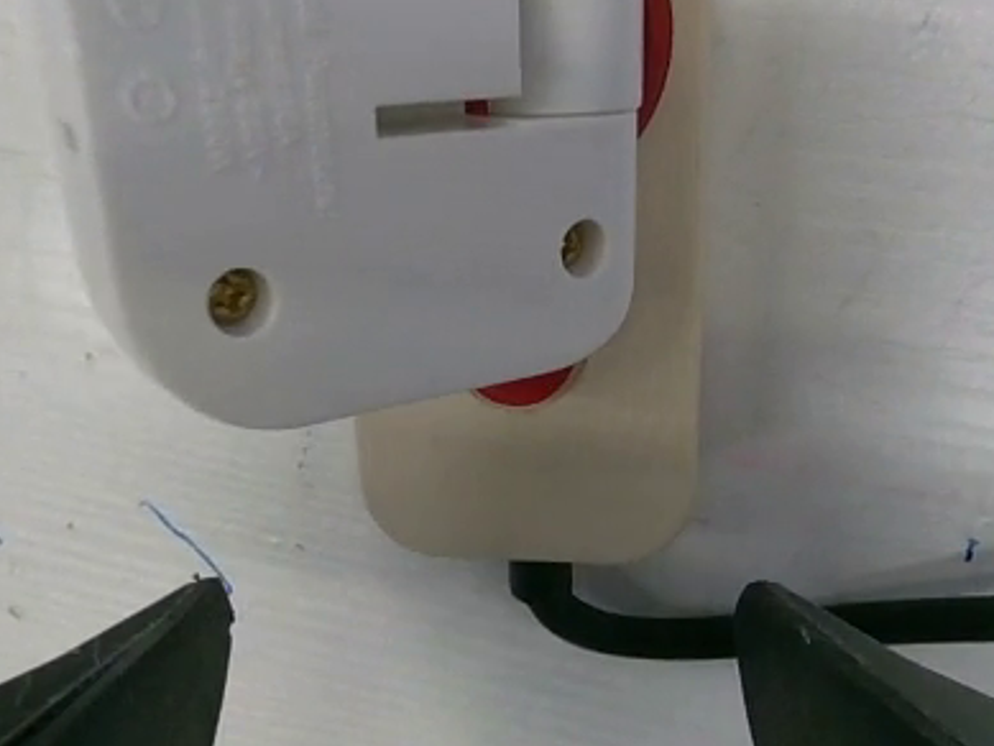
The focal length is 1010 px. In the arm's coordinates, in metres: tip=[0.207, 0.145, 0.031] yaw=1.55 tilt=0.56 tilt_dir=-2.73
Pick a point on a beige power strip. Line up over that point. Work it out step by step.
Beige power strip: pixel (586, 476)
Going straight down, the gripper lands at: (494, 584)
Error right in the picture ≈ 0.016 m
Error up in the picture ≈ 0.024 m
Picture right, in the arm's axes = (cos(yaw), sin(yaw)) = (cos(1.55), sin(1.55)) = (0.021, 1.000)
Picture up, in the arm's axes = (-sin(yaw), cos(yaw)) = (-1.000, 0.021)
Move = error right × picture right + error up × picture up = 0.016 × (0.021, 1.000) + 0.024 × (-1.000, 0.021) = (-0.024, 0.017) m
New position = tip + move = (0.207, 0.145) + (-0.024, 0.017) = (0.183, 0.162) m
Distance to move = √((-0.024)² + 0.017²) = 0.029 m
Lined up before moving (within 0.02 m)? 0.029 ≥ 0.02, so no
